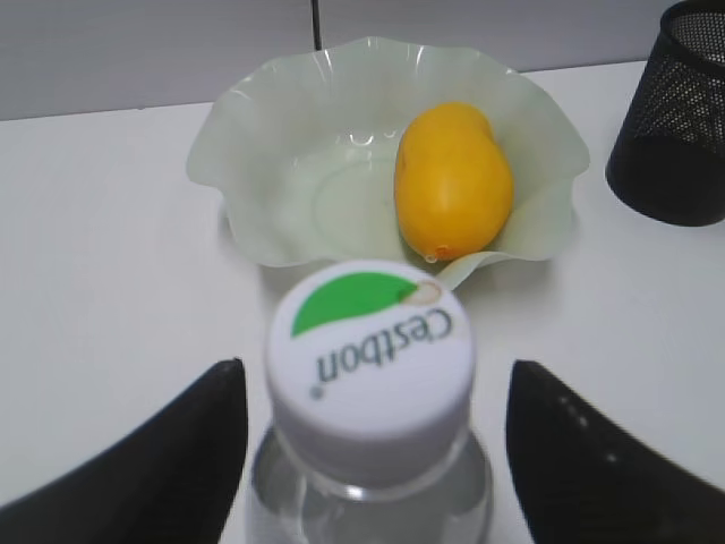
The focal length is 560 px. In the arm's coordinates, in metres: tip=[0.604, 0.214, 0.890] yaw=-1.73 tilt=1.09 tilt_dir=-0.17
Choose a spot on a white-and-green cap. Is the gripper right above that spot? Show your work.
White-and-green cap: pixel (372, 346)
Going straight down, the gripper lands at: (375, 416)
Error right in the picture ≈ -0.002 m
Error up in the picture ≈ -0.007 m (as if seen from straight overhead; perspective puts the point's pixel above the landing spot)
Picture right, in the arm's axes = (cos(yaw), sin(yaw)) = (cos(-1.73), sin(-1.73)) = (-0.159, -0.987)
Picture up, in the arm's axes = (-sin(yaw), cos(yaw)) = (0.987, -0.159)
Move = error right × picture right + error up × picture up = -0.002 × (-0.159, -0.987) + (-0.007) × (0.987, -0.159) = (-0.007, 0.003) m
Target = tip + move = (0.604, 0.214) + (-0.007, 0.003) = (0.597, 0.217) m
Length of the move = √((-0.007)² + 0.003²) = 0.008 m
Lined up (within 0.02 m)? 0.008 < 0.02, so yes
